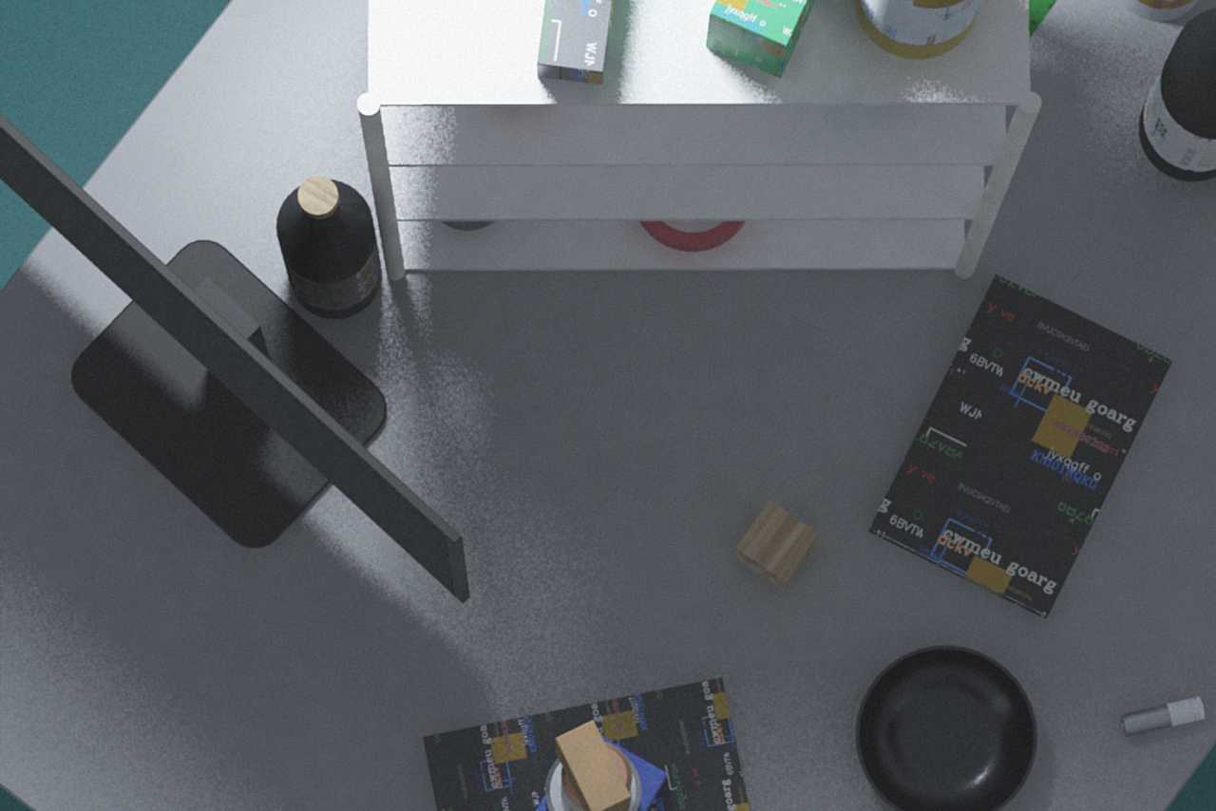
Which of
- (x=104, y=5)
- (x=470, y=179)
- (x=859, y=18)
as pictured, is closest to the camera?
(x=859, y=18)

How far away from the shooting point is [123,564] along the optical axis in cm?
409.4

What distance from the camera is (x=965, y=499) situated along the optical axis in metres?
4.089

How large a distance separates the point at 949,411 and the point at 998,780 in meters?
0.299

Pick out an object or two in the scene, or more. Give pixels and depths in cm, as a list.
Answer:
- book [1020,446]: 409.7 cm
- monitor [222,388]: 410.9 cm

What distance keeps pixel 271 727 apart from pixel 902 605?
517mm

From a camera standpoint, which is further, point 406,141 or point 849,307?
point 849,307

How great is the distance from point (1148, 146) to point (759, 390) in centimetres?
37.4

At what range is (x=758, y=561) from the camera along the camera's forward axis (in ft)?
13.291

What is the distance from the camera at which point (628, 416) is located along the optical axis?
4.119 metres

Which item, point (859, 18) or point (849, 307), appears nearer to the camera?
point (859, 18)

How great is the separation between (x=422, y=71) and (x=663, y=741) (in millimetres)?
731

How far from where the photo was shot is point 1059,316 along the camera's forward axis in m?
4.116

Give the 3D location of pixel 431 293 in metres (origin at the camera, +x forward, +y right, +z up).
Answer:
(4.135, -0.143, 0.091)

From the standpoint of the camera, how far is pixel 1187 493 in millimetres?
4112

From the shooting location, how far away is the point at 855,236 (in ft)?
13.572

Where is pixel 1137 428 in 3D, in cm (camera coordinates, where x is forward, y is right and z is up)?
(410.1, 42.7, -1.9)

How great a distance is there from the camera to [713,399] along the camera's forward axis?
412.2 centimetres
